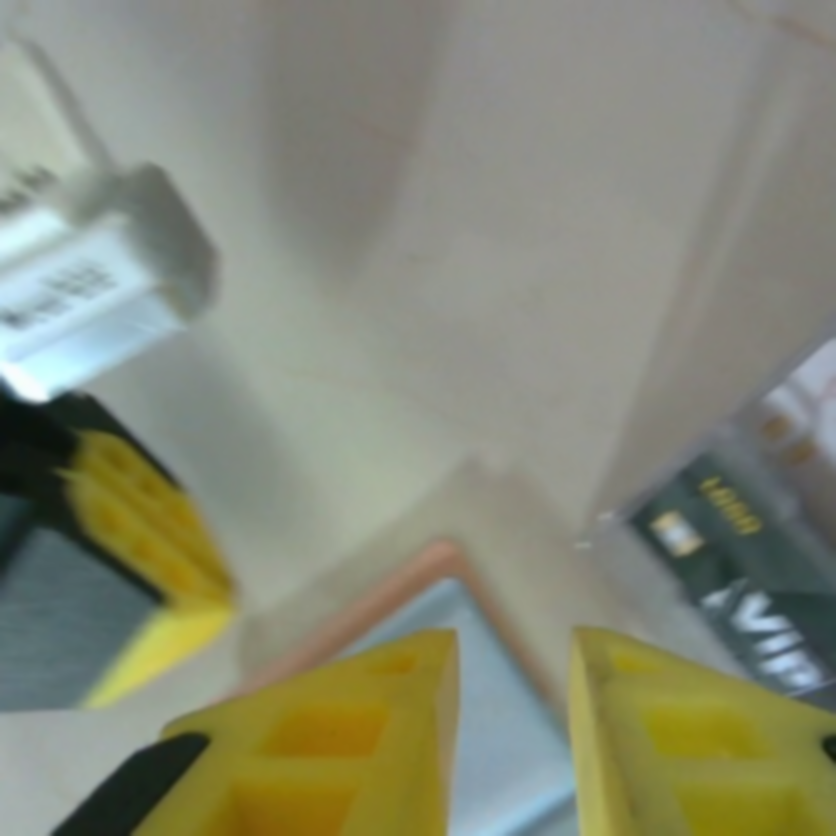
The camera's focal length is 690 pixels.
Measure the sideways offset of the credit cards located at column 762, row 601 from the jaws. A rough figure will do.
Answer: 2 inches to the right
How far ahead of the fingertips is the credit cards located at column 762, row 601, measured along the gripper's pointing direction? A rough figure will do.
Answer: 2 inches
